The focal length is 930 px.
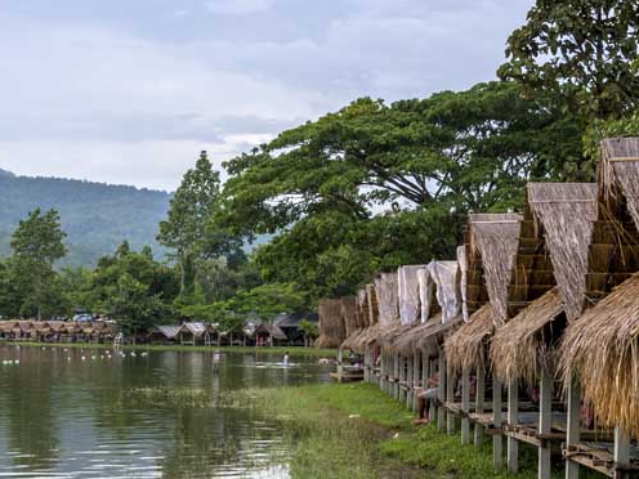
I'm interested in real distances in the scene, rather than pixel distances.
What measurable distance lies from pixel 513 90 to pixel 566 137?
1.68m

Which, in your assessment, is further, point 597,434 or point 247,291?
point 247,291

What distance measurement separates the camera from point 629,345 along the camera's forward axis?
602cm

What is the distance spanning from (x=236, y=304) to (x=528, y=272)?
4394 centimetres

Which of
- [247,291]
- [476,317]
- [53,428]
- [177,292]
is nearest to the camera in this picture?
[476,317]

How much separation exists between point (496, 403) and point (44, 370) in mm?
27245

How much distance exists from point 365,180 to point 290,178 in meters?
1.88

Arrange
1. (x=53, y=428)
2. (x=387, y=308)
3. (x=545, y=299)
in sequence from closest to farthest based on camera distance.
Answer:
(x=545, y=299), (x=53, y=428), (x=387, y=308)

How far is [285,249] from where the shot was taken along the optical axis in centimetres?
2331

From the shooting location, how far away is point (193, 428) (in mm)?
16599

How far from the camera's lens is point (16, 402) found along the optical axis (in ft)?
70.5

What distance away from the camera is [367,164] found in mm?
23353

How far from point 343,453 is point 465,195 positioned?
11137mm

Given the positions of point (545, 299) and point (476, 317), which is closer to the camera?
point (545, 299)

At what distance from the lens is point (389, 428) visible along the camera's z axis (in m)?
15.8

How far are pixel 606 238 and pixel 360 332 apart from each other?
17511 millimetres

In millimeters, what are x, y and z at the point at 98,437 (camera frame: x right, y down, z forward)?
(-3754, 3359, 15452)

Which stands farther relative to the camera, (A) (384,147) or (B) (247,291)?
(B) (247,291)

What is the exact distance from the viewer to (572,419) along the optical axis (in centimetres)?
849

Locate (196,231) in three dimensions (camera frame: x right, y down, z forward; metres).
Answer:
(-8.87, -0.61, 66.95)

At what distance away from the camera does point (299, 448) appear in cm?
1310

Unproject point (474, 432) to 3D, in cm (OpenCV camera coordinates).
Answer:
(218, 272, 1321)

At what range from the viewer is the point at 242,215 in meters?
24.1
